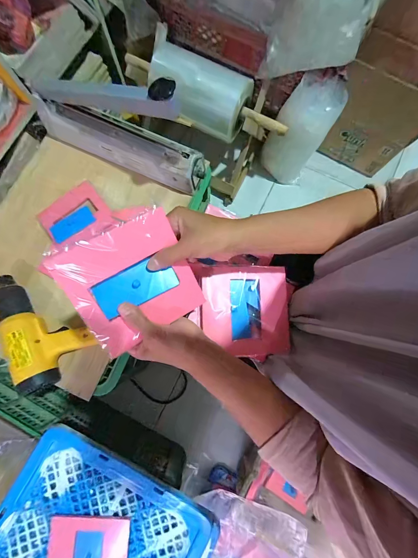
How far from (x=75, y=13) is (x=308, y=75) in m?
0.598

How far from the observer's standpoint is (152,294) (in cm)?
31.1

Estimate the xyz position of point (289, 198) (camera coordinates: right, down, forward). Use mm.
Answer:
(324, -325, 1007)

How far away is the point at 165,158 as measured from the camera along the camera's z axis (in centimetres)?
53.5

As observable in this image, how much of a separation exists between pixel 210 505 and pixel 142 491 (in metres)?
0.233

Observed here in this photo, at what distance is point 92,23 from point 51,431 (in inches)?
36.25

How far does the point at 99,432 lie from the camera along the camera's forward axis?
2.187 feet

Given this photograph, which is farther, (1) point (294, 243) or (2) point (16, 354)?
(2) point (16, 354)

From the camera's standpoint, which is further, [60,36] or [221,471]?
[221,471]

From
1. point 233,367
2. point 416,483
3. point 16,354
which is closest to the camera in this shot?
point 416,483

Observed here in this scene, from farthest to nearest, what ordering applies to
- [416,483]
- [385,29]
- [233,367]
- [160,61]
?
[385,29], [160,61], [233,367], [416,483]

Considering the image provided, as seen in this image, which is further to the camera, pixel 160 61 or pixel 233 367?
pixel 160 61

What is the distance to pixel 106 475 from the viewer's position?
47.4cm

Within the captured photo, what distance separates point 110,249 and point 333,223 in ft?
0.895

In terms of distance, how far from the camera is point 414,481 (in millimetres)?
137

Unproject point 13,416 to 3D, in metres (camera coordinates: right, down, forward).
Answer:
(-0.430, 0.300, 0.548)

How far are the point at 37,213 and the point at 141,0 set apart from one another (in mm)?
662

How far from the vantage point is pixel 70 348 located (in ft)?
1.670

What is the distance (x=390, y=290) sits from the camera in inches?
8.37

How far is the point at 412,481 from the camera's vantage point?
13.7 cm

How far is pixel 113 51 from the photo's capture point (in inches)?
27.94

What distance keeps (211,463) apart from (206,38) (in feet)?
4.313

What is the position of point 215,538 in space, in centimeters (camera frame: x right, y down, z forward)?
(1.3, 47.5, 45.8)
